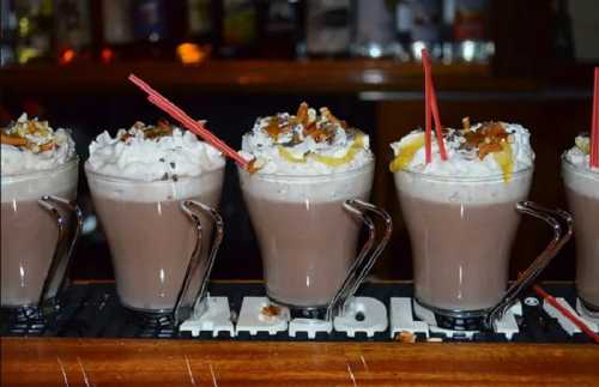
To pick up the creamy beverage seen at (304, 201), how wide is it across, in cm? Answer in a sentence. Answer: To fit around the creamy beverage seen at (304, 201), the fingers should spread 7.3 cm.
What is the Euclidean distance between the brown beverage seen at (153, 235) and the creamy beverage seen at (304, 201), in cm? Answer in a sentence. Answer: The brown beverage seen at (153, 235) and the creamy beverage seen at (304, 201) sit about 9.7 cm from each other.
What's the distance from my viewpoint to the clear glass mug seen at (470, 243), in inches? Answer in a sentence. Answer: The clear glass mug seen at (470, 243) is at a depth of 31.1 in.
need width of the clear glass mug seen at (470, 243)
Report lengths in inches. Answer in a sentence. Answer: The clear glass mug seen at (470, 243) has a width of 3.7 in.
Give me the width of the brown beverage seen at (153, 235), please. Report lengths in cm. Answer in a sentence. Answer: The width of the brown beverage seen at (153, 235) is 8.2 cm.
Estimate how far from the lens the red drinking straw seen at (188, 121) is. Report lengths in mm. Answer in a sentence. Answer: From where the picture was taken, the red drinking straw seen at (188, 121) is about 771 mm away.
